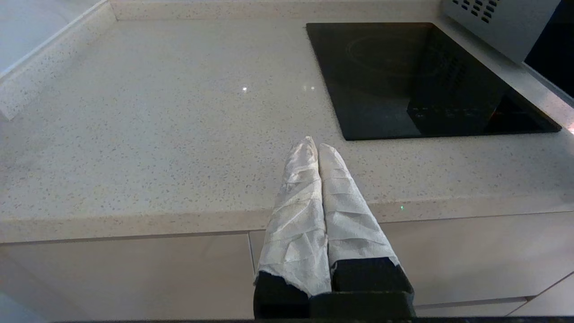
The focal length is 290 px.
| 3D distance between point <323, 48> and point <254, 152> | 0.342 m |
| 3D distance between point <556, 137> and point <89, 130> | 0.629 m |
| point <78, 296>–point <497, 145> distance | 0.564 m |
